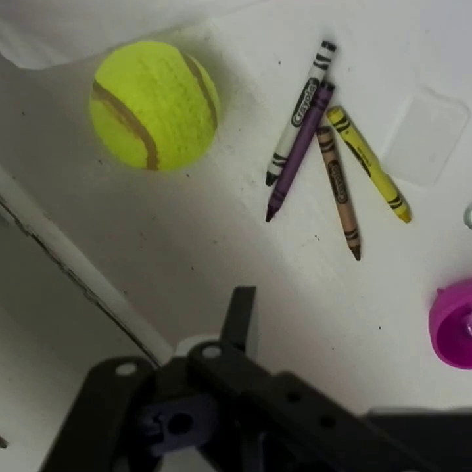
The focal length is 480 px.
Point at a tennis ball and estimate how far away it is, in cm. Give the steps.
Position in the image: (156, 106)
Endpoints: (90, 92), (218, 119)
Size in pixels = sqrt((218 - 90)**2 + (119 - 92)**2) = 131 px
True size ~ 5.8 cm
Depth = focal length * true size / size in pixels = 480 * 5.8 / 131 = 21.3 cm
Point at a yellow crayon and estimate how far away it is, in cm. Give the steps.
Position in the image: (370, 167)
Endpoints: (331, 108), (410, 220)
Size in pixels = sqrt((410 - 331)**2 + (220 - 108)**2) = 137 px
True size ~ 8.5 cm
Depth = focal length * true size / size in pixels = 480 * 8.5 / 137 = 29.8 cm
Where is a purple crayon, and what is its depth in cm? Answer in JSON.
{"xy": [301, 146], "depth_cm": 27.8}
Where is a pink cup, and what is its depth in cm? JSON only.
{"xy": [468, 334], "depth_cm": 32.0}
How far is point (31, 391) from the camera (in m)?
0.37
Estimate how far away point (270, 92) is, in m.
0.27
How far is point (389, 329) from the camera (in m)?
0.34
